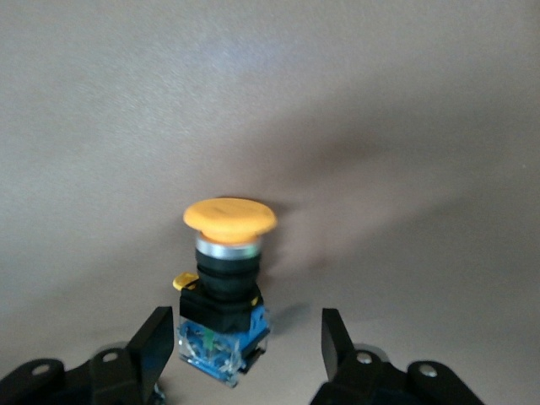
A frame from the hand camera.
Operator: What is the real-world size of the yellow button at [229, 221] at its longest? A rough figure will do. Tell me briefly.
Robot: Maybe 4cm.
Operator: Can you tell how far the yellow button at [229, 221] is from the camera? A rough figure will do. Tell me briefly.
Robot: That's 14cm.
